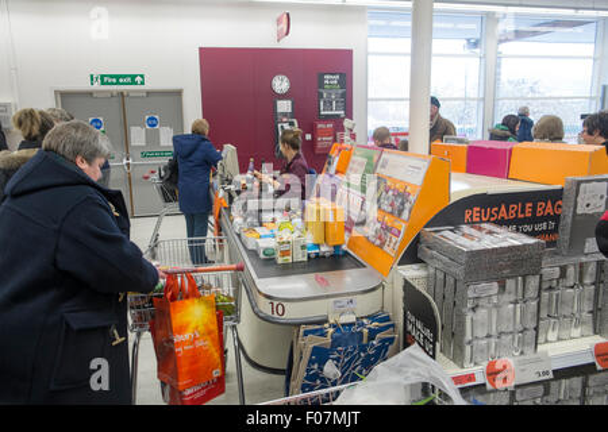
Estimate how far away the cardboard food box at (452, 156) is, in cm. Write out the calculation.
Edges: (430, 154), (467, 154)
True size ≈ 25.6 cm
Size in the image = 467 - 430 = 37 px
Focal length ≈ 470 px
Depth = focal length * true size / size in the image = 470 * 25.6 / 37 = 325.2 cm
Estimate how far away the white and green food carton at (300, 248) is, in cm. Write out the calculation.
Edges: (298, 236), (300, 262)
True size ≈ 14.4 cm
Size in the image = sqrt((300 - 298)^2 + (262 - 236)^2) = 26 px
Depth = focal length * true size / size in the image = 470 * 14.4 / 26 = 260.3 cm
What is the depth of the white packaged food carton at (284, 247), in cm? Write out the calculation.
Edges: (284, 234), (284, 264)
True size ≈ 16.3 cm
Size in the image = 264 - 234 = 30 px
Depth = focal length * true size / size in the image = 470 * 16.3 / 30 = 255.4 cm
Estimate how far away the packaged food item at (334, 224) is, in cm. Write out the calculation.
Edges: (333, 203), (333, 246)
True size ≈ 25.0 cm
Size in the image = 246 - 203 = 43 px
Depth = focal length * true size / size in the image = 470 * 25.0 / 43 = 273.3 cm
